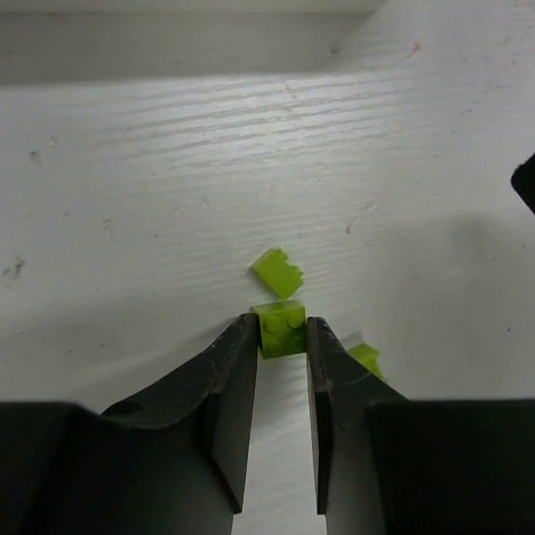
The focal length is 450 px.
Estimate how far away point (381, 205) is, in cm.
16.7
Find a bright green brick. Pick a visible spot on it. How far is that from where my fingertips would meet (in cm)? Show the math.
Where the fingertips would meet: at (288, 321), depth: about 14.9 cm
Bright green brick: at (281, 277), depth: about 15.2 cm
Ahead = object depth - fingertip depth = 15.2 - 14.9 = 0.3 cm
Right of the fingertips: about -0.2 cm
Down from the fingertips: about -1.5 cm
Distance = sqrt(ahead^2 + right^2 + down^2) = sqrt(0.3^2 + (-0.2)^2 + (-1.5)^2) = 1.5 cm
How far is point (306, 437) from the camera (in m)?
0.167
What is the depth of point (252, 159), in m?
0.151
